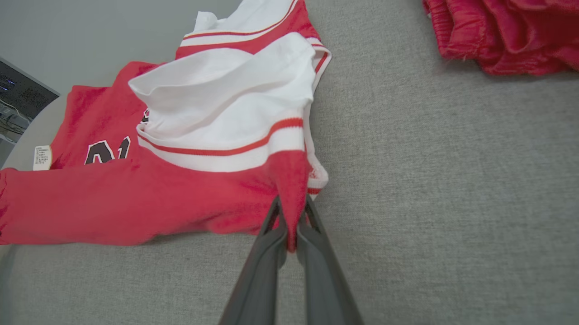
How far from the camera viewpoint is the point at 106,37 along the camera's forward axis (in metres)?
0.632

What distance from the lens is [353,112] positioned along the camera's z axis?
0.506ft

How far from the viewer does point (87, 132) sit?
0.254 m

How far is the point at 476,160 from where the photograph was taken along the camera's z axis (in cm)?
11.7

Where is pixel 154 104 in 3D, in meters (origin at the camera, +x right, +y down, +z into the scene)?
(-0.092, -0.039, 0.150)

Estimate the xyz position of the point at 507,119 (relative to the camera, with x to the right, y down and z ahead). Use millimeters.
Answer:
(121, -23, 119)

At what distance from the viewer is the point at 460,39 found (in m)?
0.122

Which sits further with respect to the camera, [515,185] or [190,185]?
[190,185]

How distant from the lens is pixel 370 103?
0.153 m

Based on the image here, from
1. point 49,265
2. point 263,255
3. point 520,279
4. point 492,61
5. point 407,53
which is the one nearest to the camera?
point 263,255

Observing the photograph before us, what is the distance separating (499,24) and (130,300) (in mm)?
292

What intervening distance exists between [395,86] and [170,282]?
20.7 centimetres

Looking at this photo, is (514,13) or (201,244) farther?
(201,244)

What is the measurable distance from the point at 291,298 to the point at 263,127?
9.8 cm

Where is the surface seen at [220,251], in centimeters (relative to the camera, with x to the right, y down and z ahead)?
(-4.5, 6.0, 14.6)

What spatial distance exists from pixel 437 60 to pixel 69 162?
37.1 cm

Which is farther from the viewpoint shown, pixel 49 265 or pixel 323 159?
pixel 49 265

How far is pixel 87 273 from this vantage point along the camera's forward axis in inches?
7.36

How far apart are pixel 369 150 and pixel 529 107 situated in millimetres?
89

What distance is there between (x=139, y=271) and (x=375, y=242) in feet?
0.566

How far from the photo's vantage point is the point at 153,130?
0.520 ft

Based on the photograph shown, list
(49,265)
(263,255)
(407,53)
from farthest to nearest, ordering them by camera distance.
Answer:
(49,265) > (407,53) > (263,255)

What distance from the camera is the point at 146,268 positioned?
0.164 m
